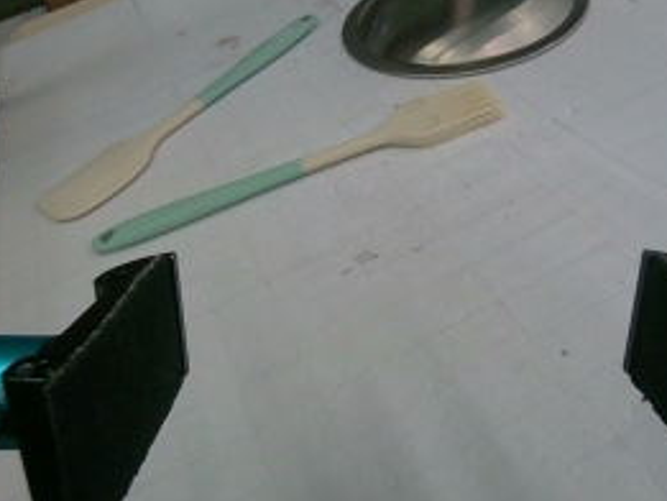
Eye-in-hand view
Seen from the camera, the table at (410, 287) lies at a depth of 21 cm.
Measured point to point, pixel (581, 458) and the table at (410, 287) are 8 cm apart.
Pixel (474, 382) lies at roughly 18 cm from the camera.
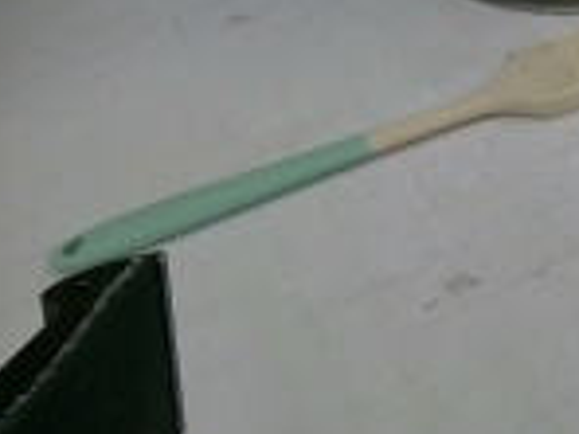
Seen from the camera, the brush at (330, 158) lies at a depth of 27 cm.
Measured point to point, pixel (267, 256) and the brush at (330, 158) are 4 cm apart.
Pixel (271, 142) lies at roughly 30 cm from the camera.
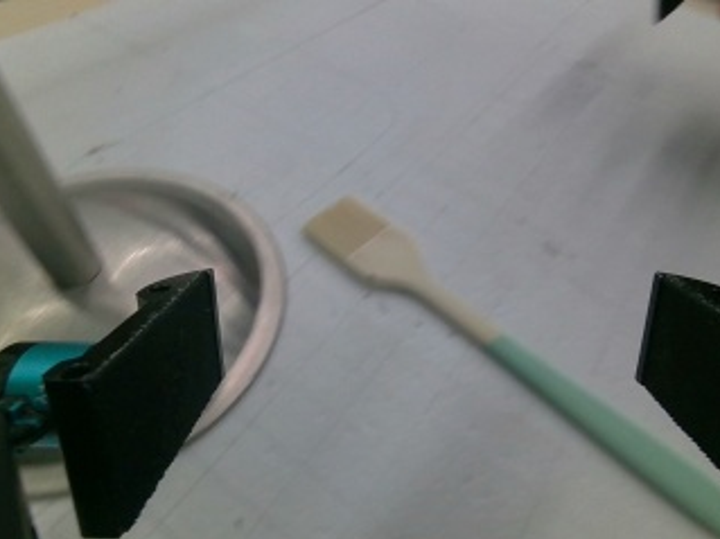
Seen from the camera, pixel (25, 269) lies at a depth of 20 cm.
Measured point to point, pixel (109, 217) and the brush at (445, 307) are 15 cm apart.
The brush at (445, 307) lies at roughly 20 cm from the camera.
